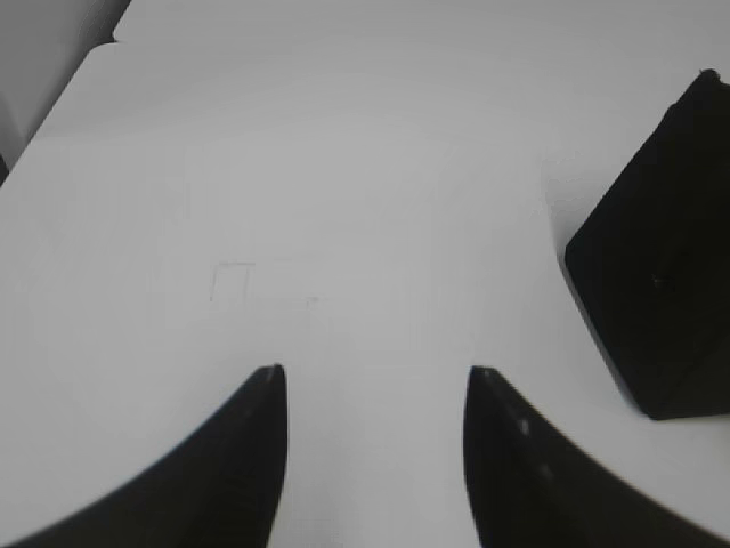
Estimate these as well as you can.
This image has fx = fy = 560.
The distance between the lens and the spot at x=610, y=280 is 353 mm.
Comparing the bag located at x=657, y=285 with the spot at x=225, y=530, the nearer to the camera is the spot at x=225, y=530.
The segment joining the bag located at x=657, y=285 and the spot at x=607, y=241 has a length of 53 mm.
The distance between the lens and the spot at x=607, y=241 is 357 mm.
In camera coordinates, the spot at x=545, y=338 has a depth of 368 mm.
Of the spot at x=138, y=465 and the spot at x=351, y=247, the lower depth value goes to the spot at x=138, y=465.
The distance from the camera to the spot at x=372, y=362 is 352 mm.
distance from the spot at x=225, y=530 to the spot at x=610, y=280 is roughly 329 mm
